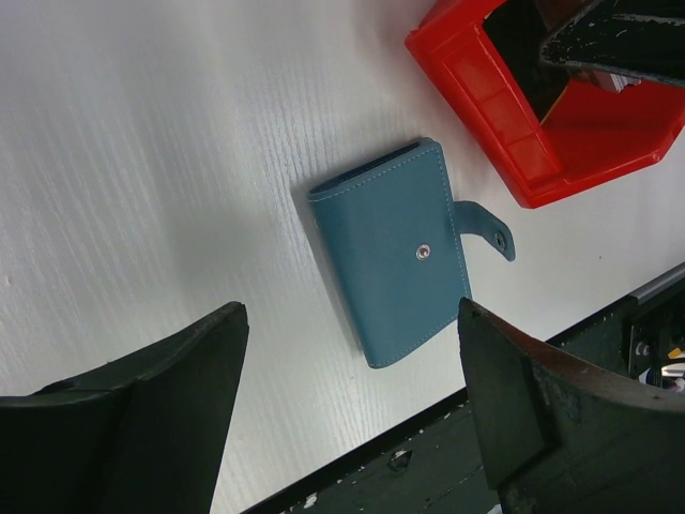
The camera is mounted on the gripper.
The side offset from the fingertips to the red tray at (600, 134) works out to 133 mm to the right.
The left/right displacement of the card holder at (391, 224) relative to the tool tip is 20 mm to the right.
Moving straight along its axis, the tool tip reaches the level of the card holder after 65 mm.
